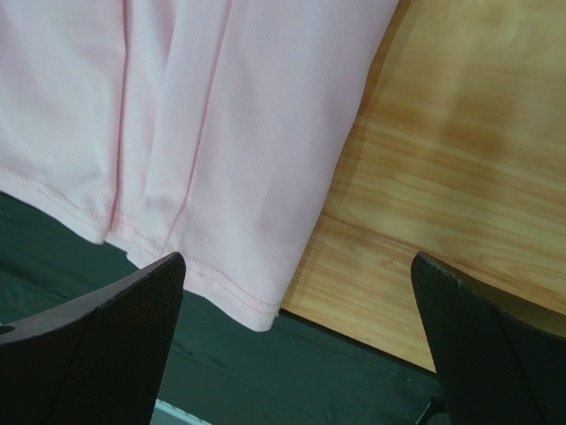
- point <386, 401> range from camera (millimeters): 222
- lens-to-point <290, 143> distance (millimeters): 184
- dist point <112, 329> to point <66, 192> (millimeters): 176
